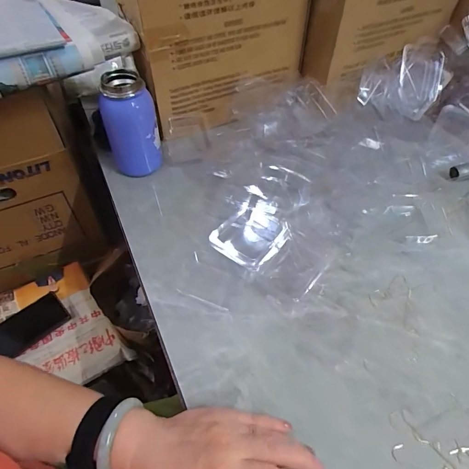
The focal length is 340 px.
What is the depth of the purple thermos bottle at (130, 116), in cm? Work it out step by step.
Edges: (116, 69), (144, 176)
Real span ≈ 16.4 cm
Span in pixels = √((144 - 116)² + (176 - 69)²) = 111 px
Distance from the camera = focal length · real span / span in pixels = 340 · 16.4 / 111 = 50.2 cm
